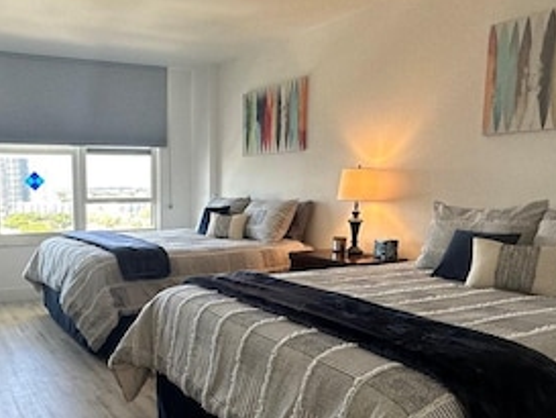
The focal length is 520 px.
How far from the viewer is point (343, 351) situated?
1.67 meters

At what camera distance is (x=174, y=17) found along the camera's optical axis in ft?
13.3

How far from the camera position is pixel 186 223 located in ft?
19.8

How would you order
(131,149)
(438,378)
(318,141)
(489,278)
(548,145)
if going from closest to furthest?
(438,378)
(489,278)
(548,145)
(318,141)
(131,149)

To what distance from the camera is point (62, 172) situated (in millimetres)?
5204

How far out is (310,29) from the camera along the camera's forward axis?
4695mm

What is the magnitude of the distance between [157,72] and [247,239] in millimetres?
2277

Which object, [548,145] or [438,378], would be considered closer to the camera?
[438,378]

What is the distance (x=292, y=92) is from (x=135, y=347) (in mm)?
3076

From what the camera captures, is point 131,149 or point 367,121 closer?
point 367,121

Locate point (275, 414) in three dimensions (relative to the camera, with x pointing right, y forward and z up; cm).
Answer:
(-2, 167, -67)

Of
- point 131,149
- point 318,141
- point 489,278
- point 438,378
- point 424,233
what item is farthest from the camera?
point 131,149

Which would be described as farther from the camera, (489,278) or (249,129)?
(249,129)

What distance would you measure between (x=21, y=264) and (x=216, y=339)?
3.71 meters

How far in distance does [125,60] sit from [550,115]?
3.72 metres

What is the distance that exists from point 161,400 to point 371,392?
1334 mm

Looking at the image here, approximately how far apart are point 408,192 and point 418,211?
0.51 ft

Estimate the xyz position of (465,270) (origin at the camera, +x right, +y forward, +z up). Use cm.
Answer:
(89, 290, -33)

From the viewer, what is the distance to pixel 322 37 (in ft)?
15.1

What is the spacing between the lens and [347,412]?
57.4 inches

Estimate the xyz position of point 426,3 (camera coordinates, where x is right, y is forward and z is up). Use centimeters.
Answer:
(87, 383, 127)

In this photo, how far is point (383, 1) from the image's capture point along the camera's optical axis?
408 centimetres

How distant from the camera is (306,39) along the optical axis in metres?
4.75
